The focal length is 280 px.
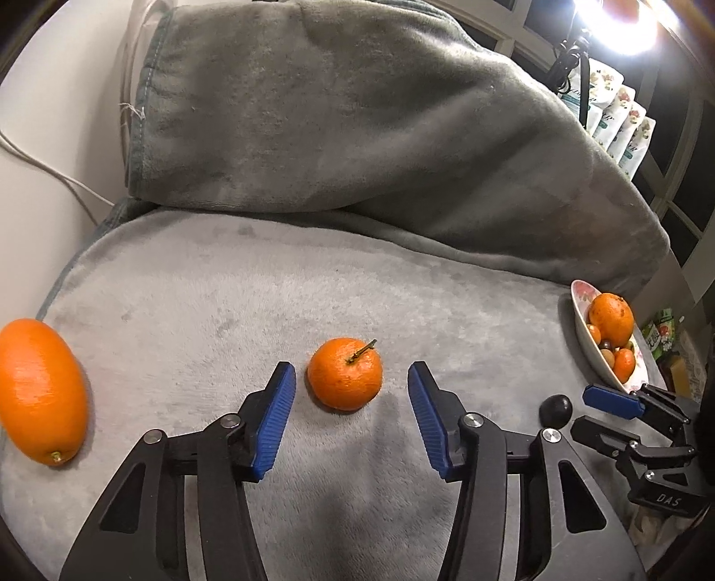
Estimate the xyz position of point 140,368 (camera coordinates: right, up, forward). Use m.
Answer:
(-0.115, -0.038, 0.113)

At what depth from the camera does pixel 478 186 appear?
22.3 centimetres

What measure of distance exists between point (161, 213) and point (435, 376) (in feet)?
0.81

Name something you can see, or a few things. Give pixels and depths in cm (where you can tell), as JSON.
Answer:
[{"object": "grey blanket", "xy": [358, 134], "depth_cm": 17.6}, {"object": "long orange", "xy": [40, 391]}, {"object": "small mandarin", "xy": [345, 373], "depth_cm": 12.1}, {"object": "tissue packs", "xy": [621, 125]}]

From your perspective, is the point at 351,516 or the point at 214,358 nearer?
the point at 351,516

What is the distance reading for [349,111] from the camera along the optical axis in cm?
16.5

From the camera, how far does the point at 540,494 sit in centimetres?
4.6

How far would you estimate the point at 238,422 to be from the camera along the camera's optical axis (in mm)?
74

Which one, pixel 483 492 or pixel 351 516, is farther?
pixel 351 516

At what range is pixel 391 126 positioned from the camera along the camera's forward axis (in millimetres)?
172

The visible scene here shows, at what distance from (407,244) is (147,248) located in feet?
0.74

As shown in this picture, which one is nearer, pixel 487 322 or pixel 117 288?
pixel 117 288

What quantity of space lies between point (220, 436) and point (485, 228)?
278 mm

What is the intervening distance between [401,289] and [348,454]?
0.13m

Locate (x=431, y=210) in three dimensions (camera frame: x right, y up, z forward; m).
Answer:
(0.075, 0.082, 0.244)

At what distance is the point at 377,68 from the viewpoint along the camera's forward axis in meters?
0.14

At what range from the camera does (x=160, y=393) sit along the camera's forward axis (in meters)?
0.11

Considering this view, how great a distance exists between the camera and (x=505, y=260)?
10.99 inches
